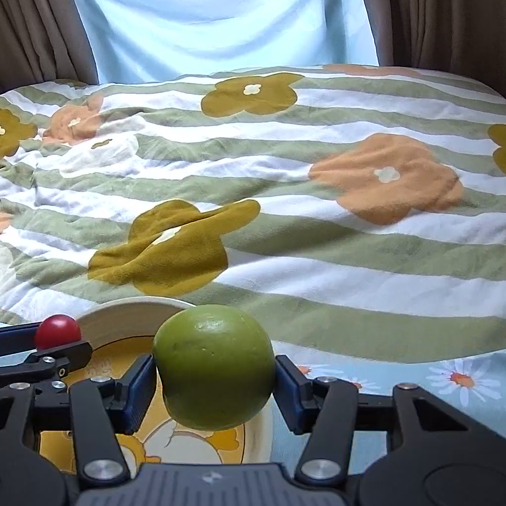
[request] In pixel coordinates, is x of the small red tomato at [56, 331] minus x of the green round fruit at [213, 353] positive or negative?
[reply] Negative.
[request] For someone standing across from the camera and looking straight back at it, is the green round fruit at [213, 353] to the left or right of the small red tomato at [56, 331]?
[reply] Left.
